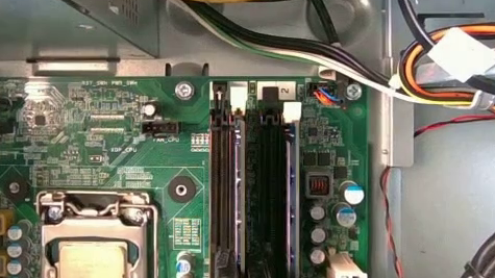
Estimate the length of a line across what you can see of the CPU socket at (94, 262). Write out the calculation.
True size: about 4.9 cm
Endpoints: (42, 265), (157, 260)
Size in pixels = sqrt((157 - 42)^2 + (265 - 260)^2) = 115 px
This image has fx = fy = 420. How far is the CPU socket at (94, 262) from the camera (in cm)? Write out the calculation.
Depth = focal length * true size / size in pixels = 420 * 4.9 / 115 = 17.9 cm
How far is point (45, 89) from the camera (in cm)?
18.4
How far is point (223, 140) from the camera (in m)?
0.16
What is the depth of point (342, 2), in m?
0.19
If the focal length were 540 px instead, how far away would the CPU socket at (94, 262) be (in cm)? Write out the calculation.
Depth = focal length * true size / size in pixels = 540 * 4.9 / 115 = 23.0 cm
